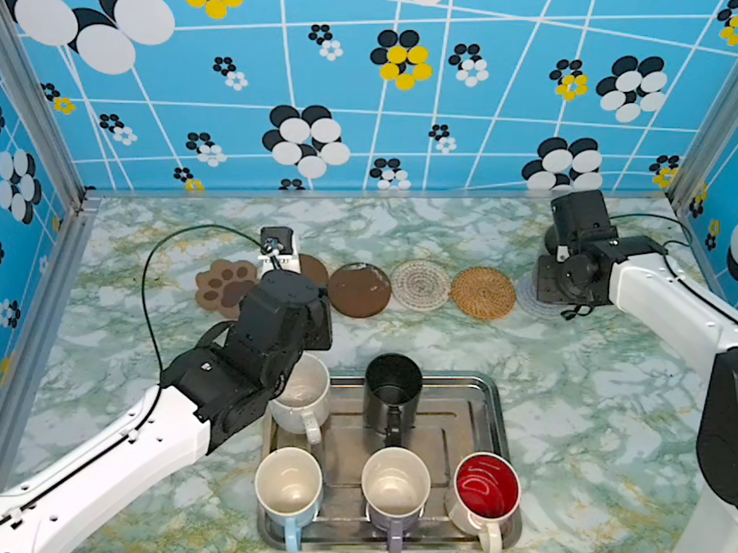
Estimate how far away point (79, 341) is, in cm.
102.4
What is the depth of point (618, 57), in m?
1.044
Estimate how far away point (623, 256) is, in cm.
67.4
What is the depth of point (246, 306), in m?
0.582
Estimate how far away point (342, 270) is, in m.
1.108
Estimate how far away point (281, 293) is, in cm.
58.3
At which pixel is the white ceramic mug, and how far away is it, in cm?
(306, 397), 94.9 cm
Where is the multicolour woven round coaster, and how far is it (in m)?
(418, 286), 1.085 m
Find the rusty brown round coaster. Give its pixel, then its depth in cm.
(359, 288), 108.9 cm
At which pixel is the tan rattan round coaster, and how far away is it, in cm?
(482, 293), 108.0 cm
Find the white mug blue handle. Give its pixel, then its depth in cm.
(289, 481), 85.9 cm
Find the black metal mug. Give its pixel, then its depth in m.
(393, 382), 0.918 m
